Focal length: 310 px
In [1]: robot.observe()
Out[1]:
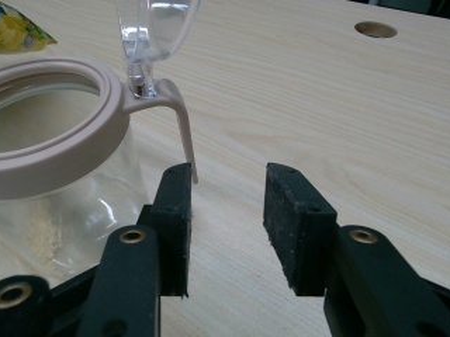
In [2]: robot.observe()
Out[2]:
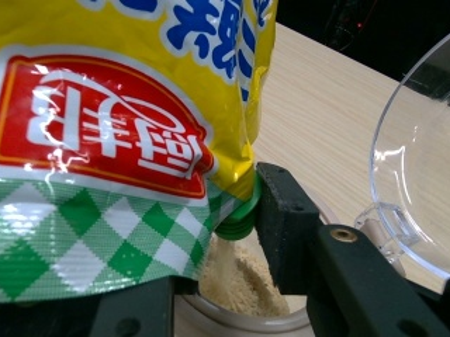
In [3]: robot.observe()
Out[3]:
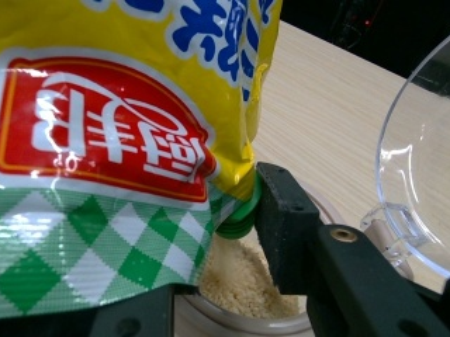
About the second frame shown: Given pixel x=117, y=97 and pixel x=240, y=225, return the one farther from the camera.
Pixel x=240, y=225.
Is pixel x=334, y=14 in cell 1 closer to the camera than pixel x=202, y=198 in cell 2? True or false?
False.
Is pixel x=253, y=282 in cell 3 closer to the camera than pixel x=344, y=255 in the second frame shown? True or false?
False.
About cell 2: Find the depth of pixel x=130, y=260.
2.2 inches.
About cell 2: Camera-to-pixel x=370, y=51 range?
71.9 inches.
